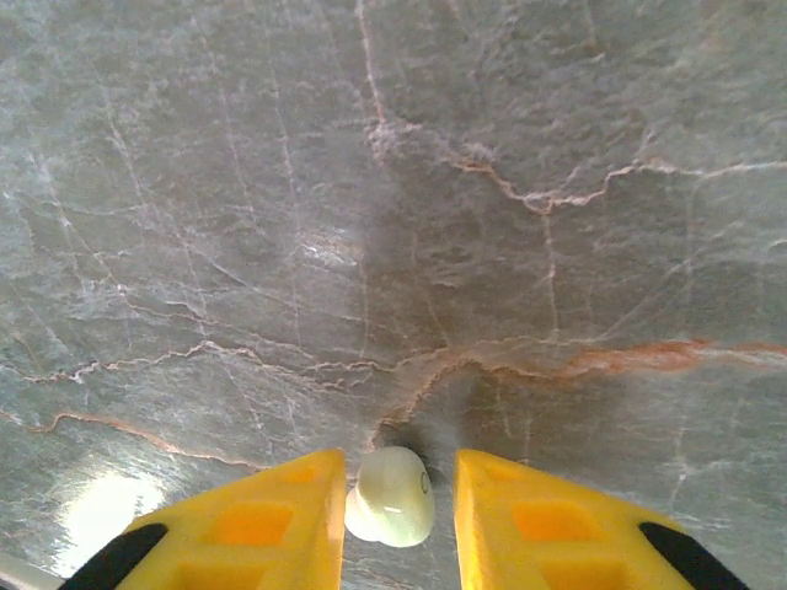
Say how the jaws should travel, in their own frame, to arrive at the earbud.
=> About 0.1 inches left, 0.2 inches down and 0.2 inches back.
